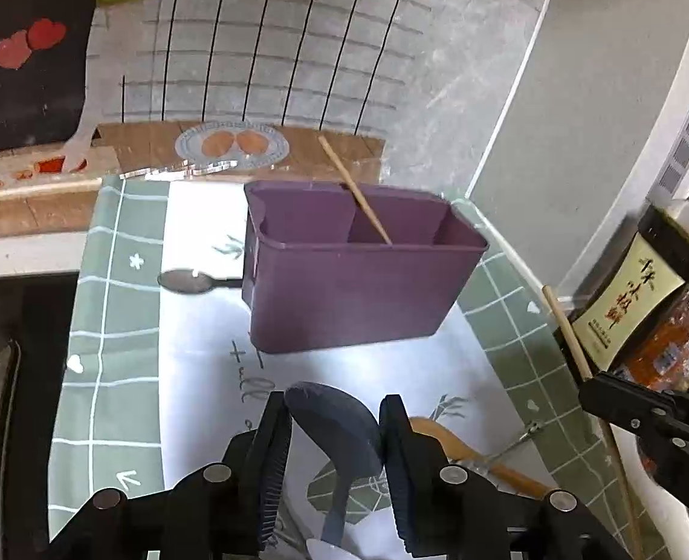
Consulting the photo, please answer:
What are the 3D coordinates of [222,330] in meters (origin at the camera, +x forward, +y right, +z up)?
(0.286, -0.098, -0.040)

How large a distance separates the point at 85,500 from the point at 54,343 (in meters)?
0.132

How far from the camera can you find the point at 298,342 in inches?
11.15

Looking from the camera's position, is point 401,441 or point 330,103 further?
point 330,103

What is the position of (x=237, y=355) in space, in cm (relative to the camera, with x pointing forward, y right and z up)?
(27.2, -8.2, -5.8)

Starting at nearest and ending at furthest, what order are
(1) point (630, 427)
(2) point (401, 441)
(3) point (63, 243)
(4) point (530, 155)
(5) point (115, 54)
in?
(2) point (401, 441), (1) point (630, 427), (5) point (115, 54), (3) point (63, 243), (4) point (530, 155)

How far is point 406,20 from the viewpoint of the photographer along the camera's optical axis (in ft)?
0.985

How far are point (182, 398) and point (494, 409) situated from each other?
10.11 inches

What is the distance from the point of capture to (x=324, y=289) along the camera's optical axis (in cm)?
25.1

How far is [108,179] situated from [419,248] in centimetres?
29.9

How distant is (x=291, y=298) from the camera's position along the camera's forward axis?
0.247 meters

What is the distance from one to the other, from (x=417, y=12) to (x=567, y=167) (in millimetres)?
220

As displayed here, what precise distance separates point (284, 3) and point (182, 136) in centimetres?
16.0

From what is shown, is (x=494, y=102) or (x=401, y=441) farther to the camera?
(x=494, y=102)

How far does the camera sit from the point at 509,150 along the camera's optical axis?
0.408m

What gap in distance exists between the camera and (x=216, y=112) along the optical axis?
1.035 feet

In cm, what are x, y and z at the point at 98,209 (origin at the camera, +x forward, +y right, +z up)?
(28.4, -22.6, 6.9)

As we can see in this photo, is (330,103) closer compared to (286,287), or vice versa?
(286,287)

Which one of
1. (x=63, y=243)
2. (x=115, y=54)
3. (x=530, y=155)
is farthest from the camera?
(x=530, y=155)

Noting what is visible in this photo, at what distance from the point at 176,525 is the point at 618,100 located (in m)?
0.425

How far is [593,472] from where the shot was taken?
25.4 centimetres

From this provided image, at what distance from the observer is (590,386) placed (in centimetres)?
15.8

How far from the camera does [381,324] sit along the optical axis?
30.1cm
